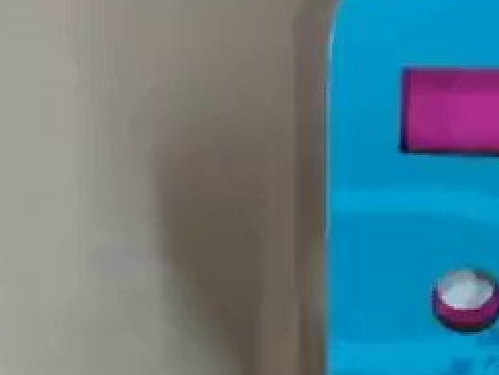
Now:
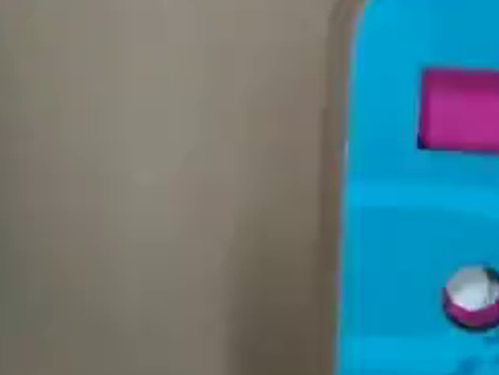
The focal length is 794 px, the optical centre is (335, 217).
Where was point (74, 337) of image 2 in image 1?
out of view
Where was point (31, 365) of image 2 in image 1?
out of view
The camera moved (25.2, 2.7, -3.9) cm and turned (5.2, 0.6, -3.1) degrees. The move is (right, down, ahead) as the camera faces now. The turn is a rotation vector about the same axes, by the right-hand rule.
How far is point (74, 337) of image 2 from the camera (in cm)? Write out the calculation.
Same point in image 1: out of view, so can't triangulate
Depth by eye ≈ 15.8 cm
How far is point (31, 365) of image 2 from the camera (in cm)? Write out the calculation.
Same point in image 1: out of view, so can't triangulate
Depth by eye ≈ 16.1 cm
